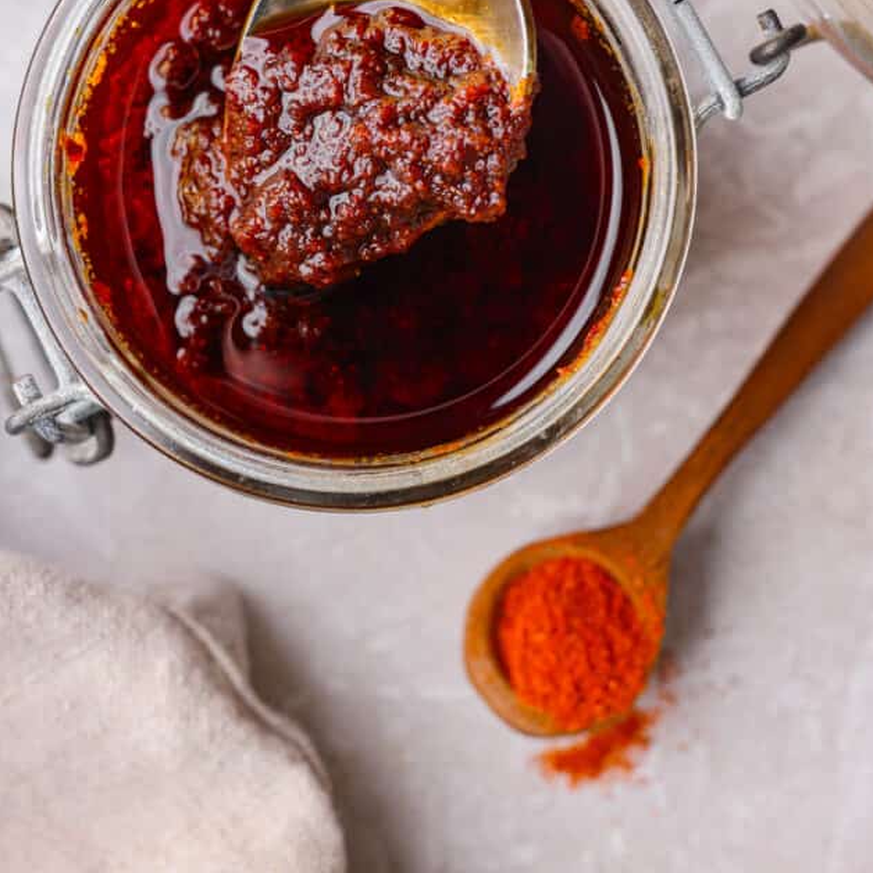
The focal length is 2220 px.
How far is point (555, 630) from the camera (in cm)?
35.7
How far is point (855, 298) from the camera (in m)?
0.357
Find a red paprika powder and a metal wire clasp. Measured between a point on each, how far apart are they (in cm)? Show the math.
Red paprika powder: at (573, 642), depth ≈ 35.6 cm
Metal wire clasp: at (34, 403), depth ≈ 30.8 cm
Difference across the image ≈ 9.1 cm
Depth difference = 35.6 - 30.8 = 4.8 cm
Straight-line distance = sqrt(difference across the image^2 + depth difference^2) = sqrt(9.1^2 + 4.8^2) = 10.3 cm
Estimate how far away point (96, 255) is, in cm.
30.8
